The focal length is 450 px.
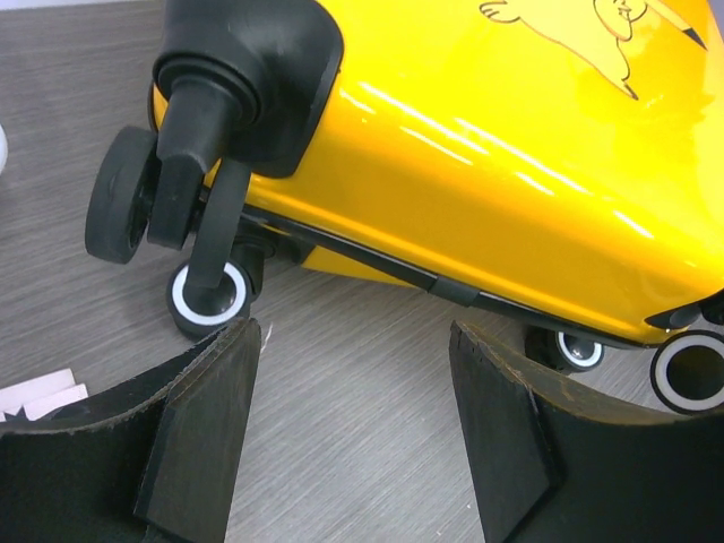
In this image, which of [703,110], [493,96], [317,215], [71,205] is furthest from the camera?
[71,205]

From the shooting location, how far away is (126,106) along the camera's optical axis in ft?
1.185

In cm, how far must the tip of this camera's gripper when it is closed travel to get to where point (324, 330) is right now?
21.7

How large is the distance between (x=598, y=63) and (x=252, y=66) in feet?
0.664

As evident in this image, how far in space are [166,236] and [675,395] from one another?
0.343m

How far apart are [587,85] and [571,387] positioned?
0.699 feet

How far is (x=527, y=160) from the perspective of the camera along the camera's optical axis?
0.672ft

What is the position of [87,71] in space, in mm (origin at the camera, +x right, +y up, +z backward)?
(-225, 165, -358)

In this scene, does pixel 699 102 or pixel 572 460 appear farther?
pixel 699 102

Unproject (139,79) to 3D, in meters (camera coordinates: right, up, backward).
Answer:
(-0.190, 0.165, -0.374)

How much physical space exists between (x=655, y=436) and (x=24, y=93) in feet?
1.422

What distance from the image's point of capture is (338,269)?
0.360 metres

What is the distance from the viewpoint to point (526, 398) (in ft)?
0.270

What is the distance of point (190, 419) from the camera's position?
0.089m

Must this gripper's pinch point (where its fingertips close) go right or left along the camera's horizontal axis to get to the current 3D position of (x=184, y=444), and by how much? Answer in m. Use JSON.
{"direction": "left", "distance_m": 0.032}

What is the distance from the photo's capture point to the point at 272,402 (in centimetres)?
32.7

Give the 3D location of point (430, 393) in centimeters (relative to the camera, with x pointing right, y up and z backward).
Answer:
(5.8, -10.3, -38.2)

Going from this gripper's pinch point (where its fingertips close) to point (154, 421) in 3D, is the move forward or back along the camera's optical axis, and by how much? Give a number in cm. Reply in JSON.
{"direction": "back", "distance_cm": 7.6}

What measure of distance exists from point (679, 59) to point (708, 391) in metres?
0.228

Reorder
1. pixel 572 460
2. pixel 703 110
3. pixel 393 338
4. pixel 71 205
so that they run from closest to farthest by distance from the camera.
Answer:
pixel 572 460, pixel 703 110, pixel 71 205, pixel 393 338

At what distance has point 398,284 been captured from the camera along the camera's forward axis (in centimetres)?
40.3

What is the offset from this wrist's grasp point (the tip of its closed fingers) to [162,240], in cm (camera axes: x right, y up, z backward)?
(-7.2, 3.1, -1.8)

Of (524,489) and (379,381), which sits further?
(379,381)

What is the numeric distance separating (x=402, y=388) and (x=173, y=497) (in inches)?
11.98

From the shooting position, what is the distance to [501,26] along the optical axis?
0.227 meters

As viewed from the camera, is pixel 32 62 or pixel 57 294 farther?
pixel 32 62

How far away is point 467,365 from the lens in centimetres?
12.5
